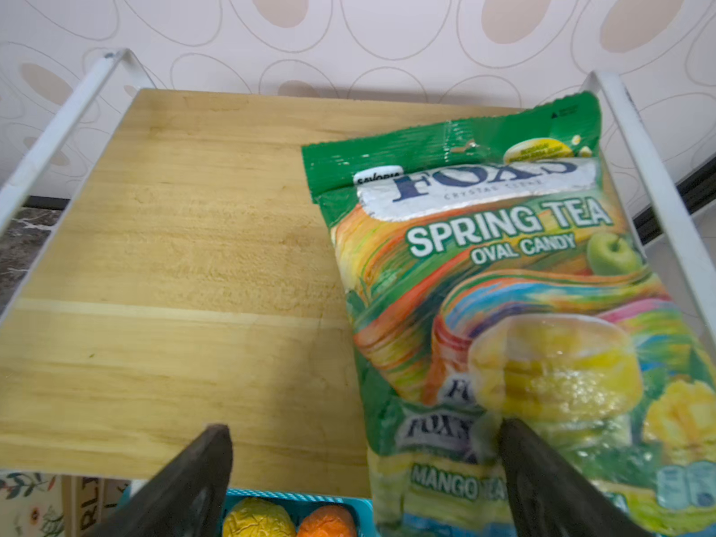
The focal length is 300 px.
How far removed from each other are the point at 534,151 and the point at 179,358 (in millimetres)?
164

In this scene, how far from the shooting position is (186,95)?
19.6cm

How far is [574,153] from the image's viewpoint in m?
0.117

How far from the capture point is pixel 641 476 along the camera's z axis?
76mm

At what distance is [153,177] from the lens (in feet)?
0.547

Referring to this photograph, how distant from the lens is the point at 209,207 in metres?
0.158

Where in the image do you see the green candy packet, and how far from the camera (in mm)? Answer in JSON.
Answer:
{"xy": [494, 279], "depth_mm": 95}

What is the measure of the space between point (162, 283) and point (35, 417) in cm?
6.1

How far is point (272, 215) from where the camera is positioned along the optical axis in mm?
155

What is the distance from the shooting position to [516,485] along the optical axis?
3.20 inches

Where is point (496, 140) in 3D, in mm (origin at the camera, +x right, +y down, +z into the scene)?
(55, -47, 116)

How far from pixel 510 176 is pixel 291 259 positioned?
0.325 feet

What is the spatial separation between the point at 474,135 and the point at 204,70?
0.380 meters

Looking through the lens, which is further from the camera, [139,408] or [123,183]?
[123,183]

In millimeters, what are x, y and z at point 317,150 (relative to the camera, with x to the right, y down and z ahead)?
(-16, -43, 116)

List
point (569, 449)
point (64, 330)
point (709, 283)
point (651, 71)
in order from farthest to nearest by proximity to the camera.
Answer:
point (651, 71) > point (64, 330) > point (709, 283) > point (569, 449)

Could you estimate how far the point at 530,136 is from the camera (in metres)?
0.116

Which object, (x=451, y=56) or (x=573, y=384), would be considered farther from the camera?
(x=451, y=56)
